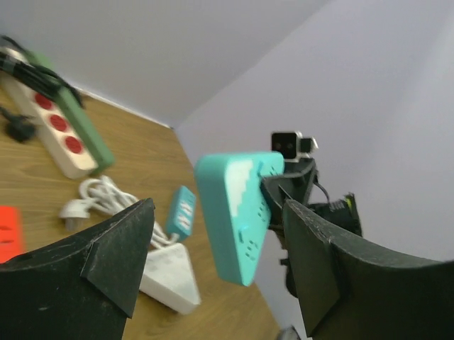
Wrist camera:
<question>Lateral shift needed to align the end effector with the white plug located at (71,209) in centimeters? Count right as positive.</question>
<answer>-21.4</answer>
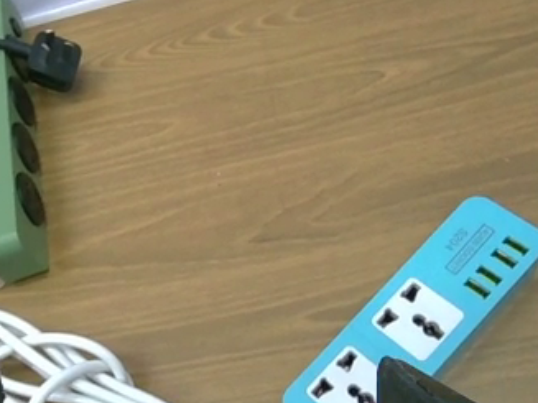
<question>Lateral shift needed to align the end effector with the blue power strip located at (420,331) in centimeters? Count right as positive.</question>
<answer>11.1</answer>
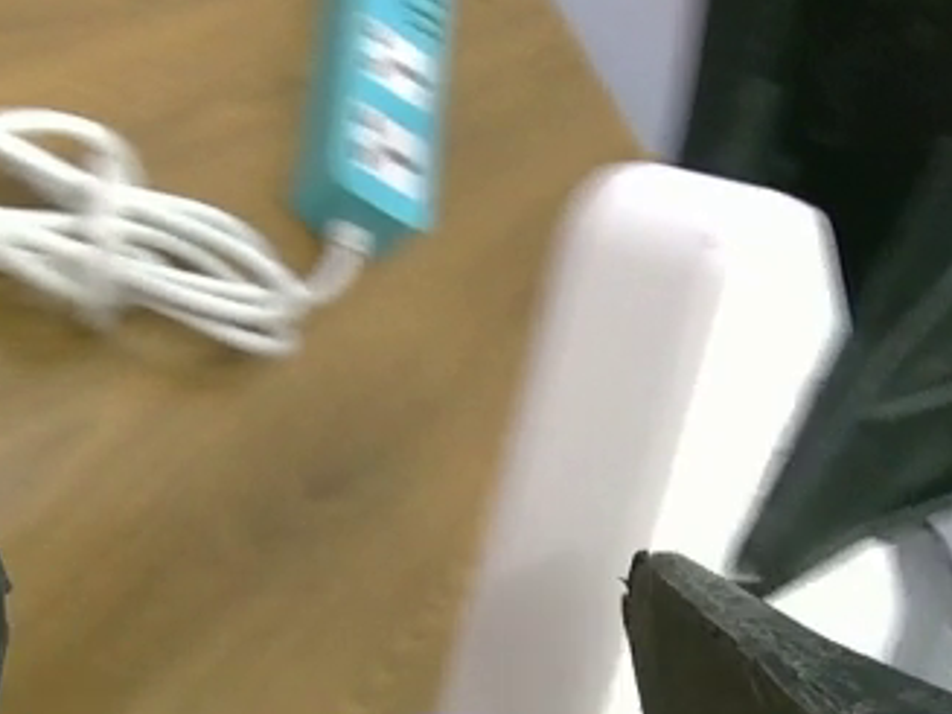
<question>Lateral shift needed to align the end effector with the small teal adapter in centimeters? Count right as positive.</question>
<answer>1.7</answer>
